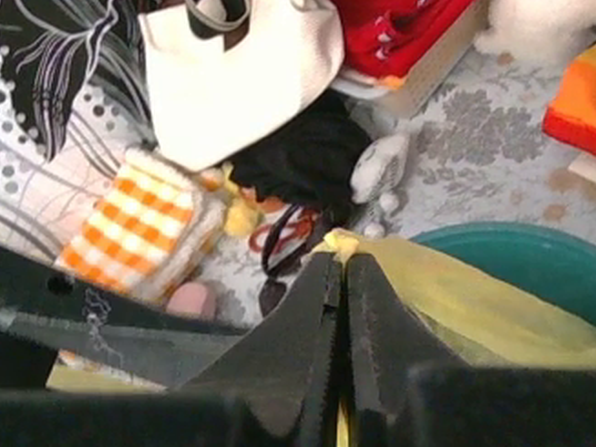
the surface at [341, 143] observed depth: 31.6 in
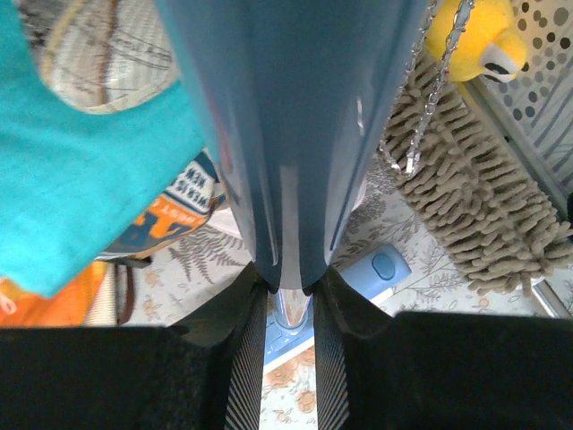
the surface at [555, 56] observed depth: 13.4 in
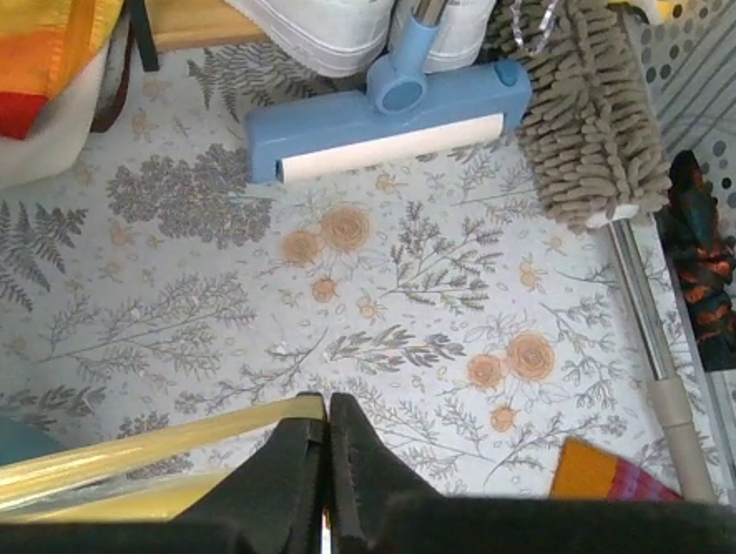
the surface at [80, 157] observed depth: 19.9 in
